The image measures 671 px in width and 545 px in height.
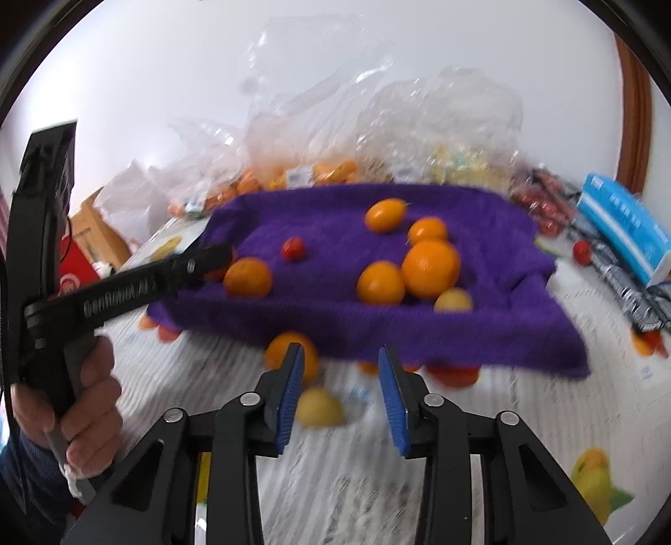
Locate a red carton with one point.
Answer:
[75, 268]

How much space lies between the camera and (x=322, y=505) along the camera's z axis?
9.6cm

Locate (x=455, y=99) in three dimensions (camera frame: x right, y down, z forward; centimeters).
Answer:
(11.9, -19.3, 19.7)

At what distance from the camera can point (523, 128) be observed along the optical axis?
30.5 centimetres

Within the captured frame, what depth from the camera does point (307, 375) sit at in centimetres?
14.5

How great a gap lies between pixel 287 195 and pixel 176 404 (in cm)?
27.3

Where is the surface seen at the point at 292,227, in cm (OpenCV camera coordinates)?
(-5.8, -7.0, 30.3)

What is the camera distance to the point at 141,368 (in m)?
0.176

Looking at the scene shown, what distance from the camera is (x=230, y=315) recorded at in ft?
0.564

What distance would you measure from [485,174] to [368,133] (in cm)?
15.2

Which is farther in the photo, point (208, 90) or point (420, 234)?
point (208, 90)

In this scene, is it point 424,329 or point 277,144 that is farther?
point 277,144

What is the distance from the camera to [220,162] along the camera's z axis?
1.005ft

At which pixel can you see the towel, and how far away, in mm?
(336,218), 304 mm

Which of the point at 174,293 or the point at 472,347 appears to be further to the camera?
the point at 472,347

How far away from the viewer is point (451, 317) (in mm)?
132

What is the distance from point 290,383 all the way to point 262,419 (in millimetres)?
20

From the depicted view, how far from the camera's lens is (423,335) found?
0.139 meters

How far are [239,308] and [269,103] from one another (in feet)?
0.614
